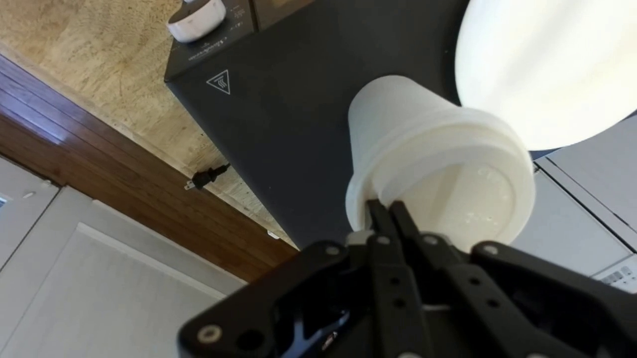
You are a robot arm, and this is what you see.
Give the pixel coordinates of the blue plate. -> I can't spot any blue plate.
Depth of the surface at (x=165, y=42) from the viewer (inches)? Answer in a sentence. -> Along the camera's viewing axis, the surface at (x=165, y=42) is 15.8 inches out.
How far into the scene is the surface at (x=161, y=207), counting from the camera (inches)? Answer in a sentence. -> The distance between the lens and the surface at (x=161, y=207) is 61.8 inches.
Which is closer to the camera if you compare the surface at (x=137, y=177) and the plate @ (x=542, y=69)? Answer in a sentence. -> Checking the surface at (x=137, y=177) against the plate @ (x=542, y=69), the one with less depth is the plate @ (x=542, y=69).
